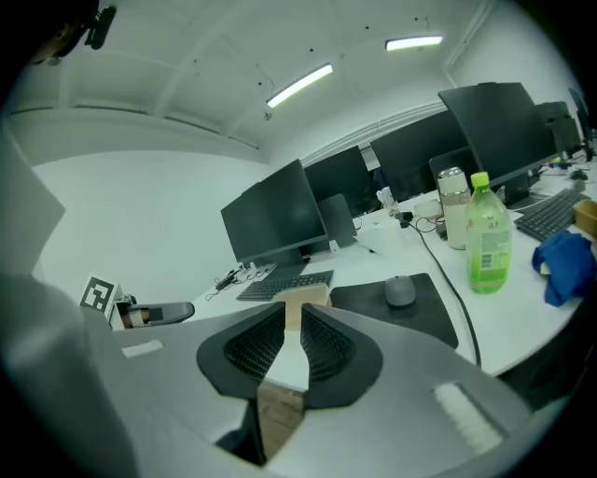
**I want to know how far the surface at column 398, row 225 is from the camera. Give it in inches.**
15 inches

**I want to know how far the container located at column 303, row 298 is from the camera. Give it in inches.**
15 inches

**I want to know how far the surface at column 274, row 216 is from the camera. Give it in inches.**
23 inches

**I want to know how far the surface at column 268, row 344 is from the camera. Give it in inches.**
3 inches

